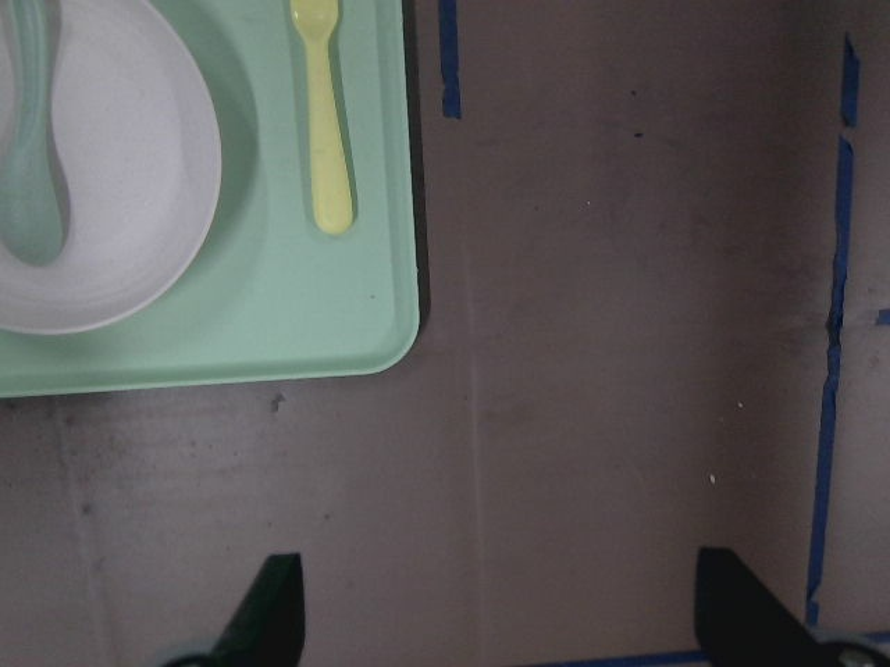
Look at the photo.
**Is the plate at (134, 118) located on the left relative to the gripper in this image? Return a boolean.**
True

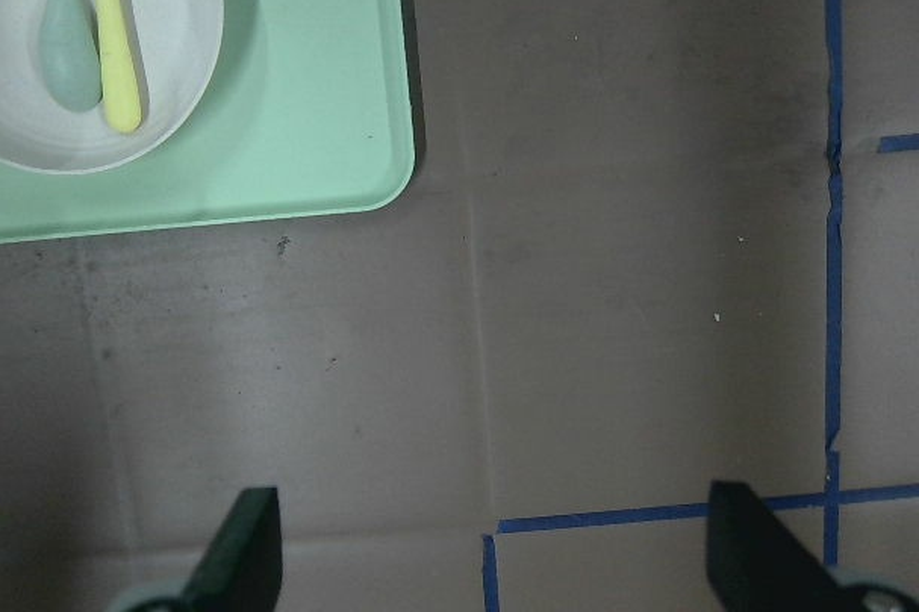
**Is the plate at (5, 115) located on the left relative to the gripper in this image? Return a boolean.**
True

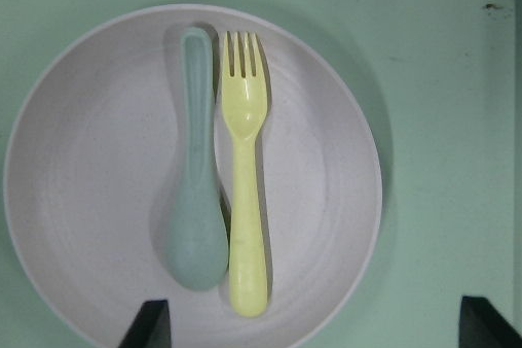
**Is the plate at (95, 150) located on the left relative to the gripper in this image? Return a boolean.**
True

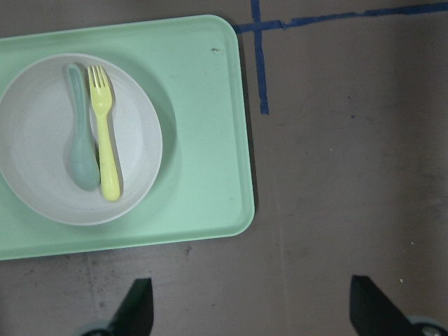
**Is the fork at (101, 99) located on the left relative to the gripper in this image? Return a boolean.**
True

